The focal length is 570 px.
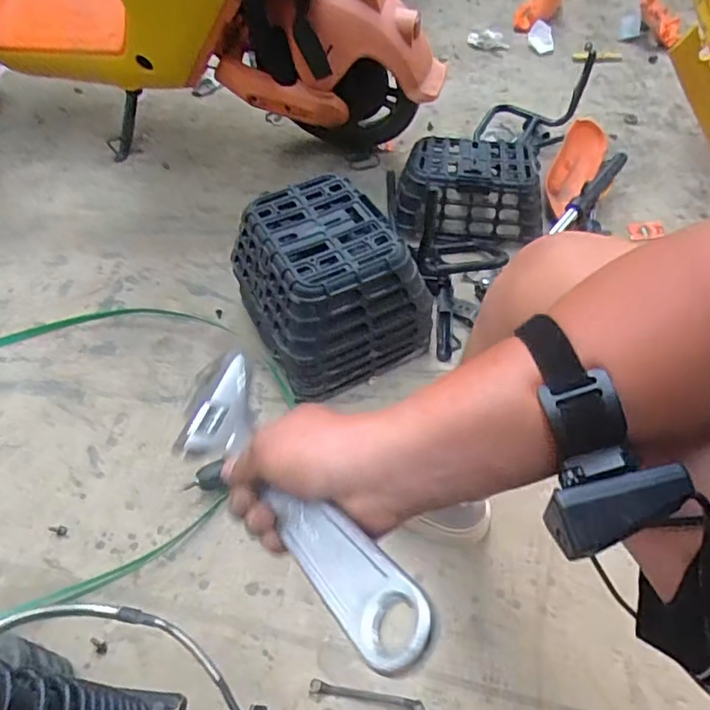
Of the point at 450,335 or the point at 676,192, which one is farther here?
the point at 676,192

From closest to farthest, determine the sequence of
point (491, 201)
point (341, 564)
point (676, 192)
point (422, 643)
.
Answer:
point (422, 643) → point (341, 564) → point (491, 201) → point (676, 192)

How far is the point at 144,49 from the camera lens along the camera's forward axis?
4.091 ft

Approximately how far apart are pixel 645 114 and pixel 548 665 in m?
1.50

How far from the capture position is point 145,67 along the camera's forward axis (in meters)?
1.27

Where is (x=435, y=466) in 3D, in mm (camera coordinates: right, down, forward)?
(43, 59, 302)

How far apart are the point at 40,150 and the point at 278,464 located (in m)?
1.47

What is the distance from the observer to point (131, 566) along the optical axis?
0.79 metres

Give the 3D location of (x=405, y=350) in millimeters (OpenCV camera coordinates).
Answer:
(85, -7, 964)

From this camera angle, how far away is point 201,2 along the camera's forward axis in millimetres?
1105

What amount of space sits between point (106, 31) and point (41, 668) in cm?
133.4

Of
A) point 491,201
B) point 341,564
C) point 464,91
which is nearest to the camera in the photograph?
point 341,564

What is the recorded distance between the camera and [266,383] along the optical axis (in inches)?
38.57

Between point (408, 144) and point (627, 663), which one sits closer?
point (627, 663)

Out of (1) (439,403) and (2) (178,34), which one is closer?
(1) (439,403)

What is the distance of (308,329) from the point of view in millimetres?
846

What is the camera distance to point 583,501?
28.2cm

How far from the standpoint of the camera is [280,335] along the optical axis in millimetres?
880

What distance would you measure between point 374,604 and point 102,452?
0.78 meters

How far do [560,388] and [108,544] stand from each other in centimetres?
74.9

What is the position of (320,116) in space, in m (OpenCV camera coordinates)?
(-0.074, -0.521, 1.248)

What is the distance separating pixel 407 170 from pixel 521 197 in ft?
0.79

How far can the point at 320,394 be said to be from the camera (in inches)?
37.27
